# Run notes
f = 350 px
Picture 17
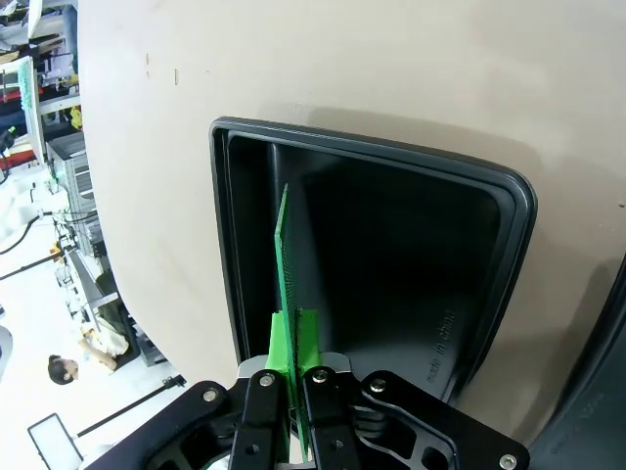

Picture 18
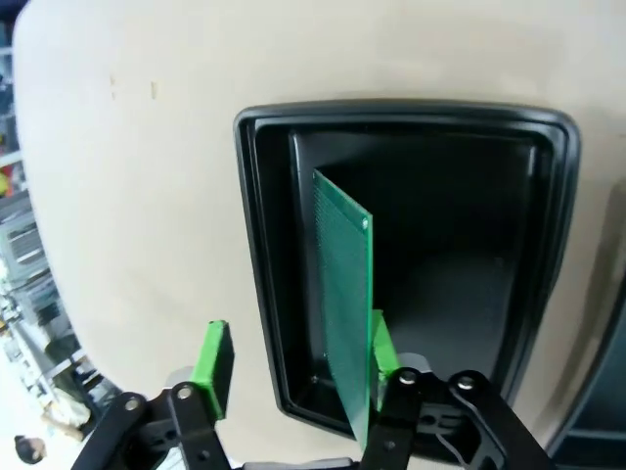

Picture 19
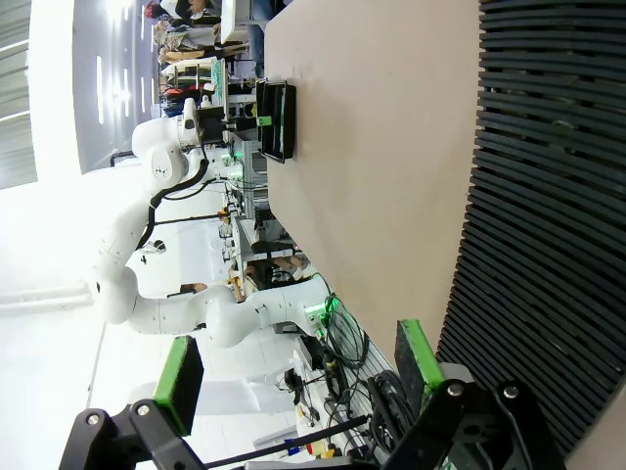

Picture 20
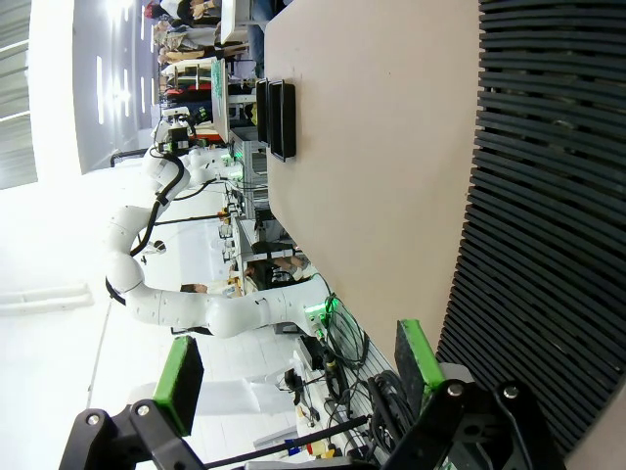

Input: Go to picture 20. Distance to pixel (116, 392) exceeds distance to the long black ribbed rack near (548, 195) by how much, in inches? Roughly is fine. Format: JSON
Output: {"estimate_in": 107}
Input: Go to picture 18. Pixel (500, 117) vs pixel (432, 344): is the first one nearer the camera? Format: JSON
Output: {"estimate": true}
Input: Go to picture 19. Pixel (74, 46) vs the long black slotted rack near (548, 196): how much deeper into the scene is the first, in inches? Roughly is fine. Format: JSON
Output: {"estimate_in": 107}
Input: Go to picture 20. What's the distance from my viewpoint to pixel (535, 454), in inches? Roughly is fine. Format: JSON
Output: {"estimate_in": 3}
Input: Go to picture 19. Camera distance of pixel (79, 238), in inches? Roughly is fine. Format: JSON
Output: {"estimate_in": 144}
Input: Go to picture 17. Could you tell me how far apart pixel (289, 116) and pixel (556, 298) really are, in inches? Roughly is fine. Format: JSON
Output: {"estimate_in": 5}
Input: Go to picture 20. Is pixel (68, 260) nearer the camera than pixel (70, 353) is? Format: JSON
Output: {"estimate": false}
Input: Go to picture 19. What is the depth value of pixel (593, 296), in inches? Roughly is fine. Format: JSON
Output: {"estimate_in": 7}
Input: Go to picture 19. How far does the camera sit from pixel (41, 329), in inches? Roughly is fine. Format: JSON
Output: {"estimate_in": 134}
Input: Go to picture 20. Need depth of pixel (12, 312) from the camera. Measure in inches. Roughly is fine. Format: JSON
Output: {"estimate_in": 137}
